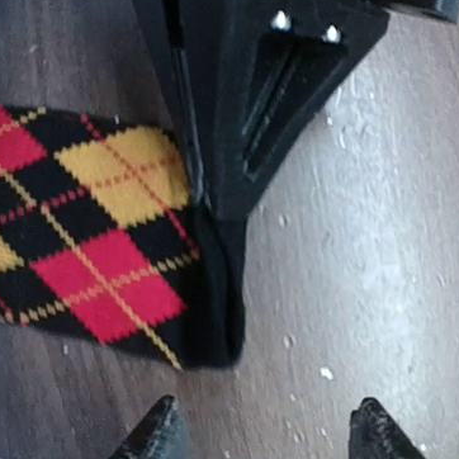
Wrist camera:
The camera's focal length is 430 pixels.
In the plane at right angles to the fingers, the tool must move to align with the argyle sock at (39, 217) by 0.08 metres left and 0.03 metres up.
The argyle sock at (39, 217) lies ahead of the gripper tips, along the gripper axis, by 0.05 metres.
